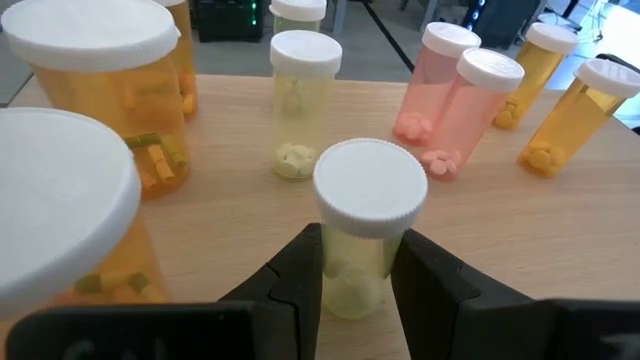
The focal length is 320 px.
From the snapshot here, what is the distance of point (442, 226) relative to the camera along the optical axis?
146 mm

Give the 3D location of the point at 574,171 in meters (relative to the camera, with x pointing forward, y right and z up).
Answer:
(0.184, 0.144, 0.007)

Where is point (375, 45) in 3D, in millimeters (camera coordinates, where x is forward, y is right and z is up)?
(2367, 382, 1010)

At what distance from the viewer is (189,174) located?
14.8 cm

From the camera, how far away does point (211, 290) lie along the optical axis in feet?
0.378

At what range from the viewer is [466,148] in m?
0.160

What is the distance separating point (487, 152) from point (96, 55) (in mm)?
184

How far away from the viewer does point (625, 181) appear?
183 mm

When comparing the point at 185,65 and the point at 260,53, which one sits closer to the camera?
the point at 185,65

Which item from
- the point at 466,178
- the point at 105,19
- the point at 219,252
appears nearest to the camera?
the point at 105,19

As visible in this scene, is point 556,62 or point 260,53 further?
point 260,53

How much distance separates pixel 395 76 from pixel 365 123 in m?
2.096

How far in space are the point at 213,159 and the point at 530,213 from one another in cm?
15.7

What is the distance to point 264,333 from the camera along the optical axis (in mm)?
42

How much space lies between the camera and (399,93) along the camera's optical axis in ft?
0.699

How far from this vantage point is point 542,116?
0.710ft

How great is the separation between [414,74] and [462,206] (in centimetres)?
7.0

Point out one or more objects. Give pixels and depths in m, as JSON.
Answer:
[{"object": "translucent plastic bottle", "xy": [365, 240], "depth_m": 0.076}, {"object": "shelf", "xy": [250, 210], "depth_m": 0.139}]
